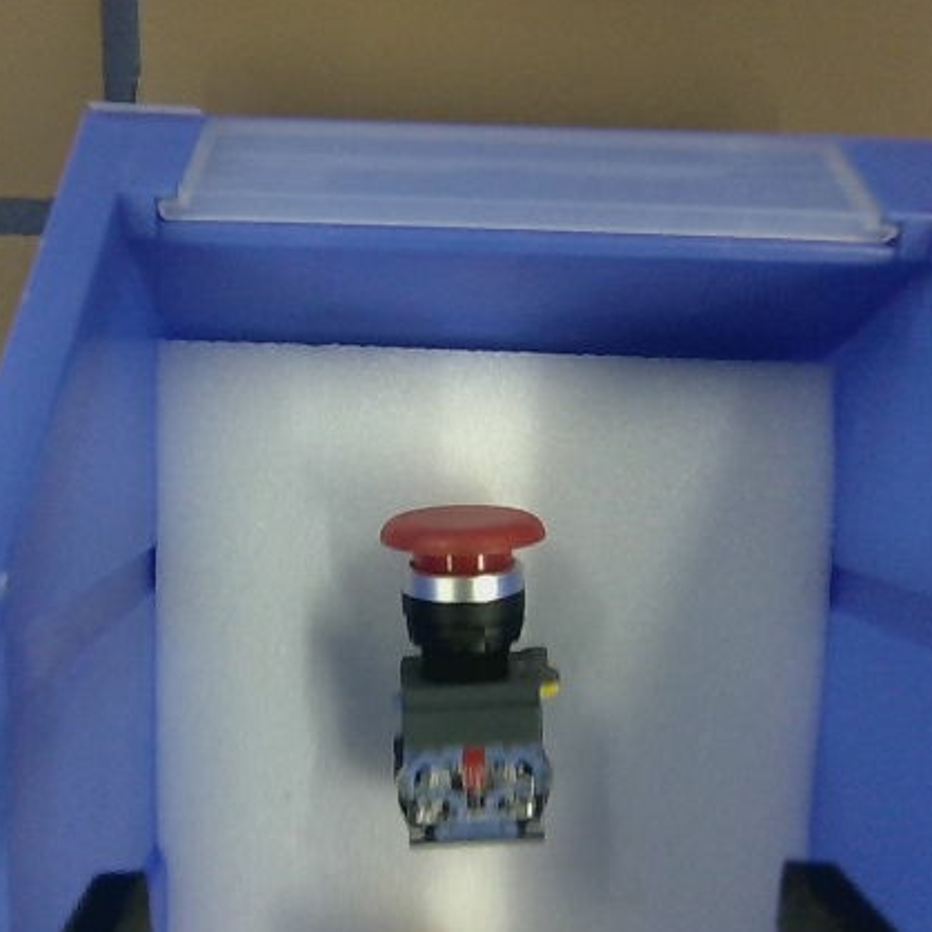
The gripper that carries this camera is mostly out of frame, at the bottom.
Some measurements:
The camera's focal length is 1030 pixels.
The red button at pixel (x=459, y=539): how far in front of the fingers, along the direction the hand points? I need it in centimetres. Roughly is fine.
Approx. 8cm
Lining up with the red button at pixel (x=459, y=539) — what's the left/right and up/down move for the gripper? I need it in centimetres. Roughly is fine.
1cm right and 4cm up
